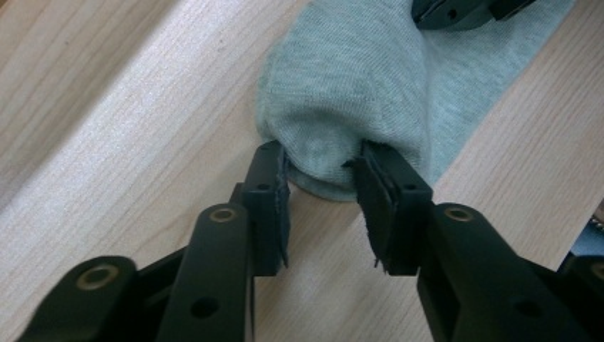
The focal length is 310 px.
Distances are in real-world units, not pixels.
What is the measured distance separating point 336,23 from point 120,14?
75 millimetres

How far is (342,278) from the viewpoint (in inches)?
4.39

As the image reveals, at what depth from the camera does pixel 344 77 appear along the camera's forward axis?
8.5 cm

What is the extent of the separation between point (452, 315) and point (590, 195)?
0.108m

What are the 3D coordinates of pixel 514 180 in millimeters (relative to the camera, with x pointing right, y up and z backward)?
(83, -4, -120)

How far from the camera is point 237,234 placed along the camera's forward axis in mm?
63

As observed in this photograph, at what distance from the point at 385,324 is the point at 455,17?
10.7 cm

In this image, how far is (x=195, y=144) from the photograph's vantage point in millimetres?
107

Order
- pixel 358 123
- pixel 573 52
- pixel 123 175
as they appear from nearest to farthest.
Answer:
pixel 358 123, pixel 123 175, pixel 573 52

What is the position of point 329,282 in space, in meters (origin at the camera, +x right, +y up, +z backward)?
(0.010, -0.040, -0.111)

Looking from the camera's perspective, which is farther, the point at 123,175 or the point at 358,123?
the point at 123,175

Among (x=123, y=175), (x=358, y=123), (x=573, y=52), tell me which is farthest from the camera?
(x=573, y=52)

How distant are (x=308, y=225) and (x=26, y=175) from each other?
0.312 ft

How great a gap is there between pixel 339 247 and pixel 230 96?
0.218ft

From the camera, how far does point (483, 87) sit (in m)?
0.115

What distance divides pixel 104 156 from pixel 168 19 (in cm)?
5.2

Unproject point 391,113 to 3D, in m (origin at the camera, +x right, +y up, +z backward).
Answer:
(0.025, 0.016, -0.087)

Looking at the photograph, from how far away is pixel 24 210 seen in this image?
0.100m

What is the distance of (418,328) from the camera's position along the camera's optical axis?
114 millimetres

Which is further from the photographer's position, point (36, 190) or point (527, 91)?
point (527, 91)

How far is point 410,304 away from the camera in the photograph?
114mm

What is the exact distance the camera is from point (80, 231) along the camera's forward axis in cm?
10.2
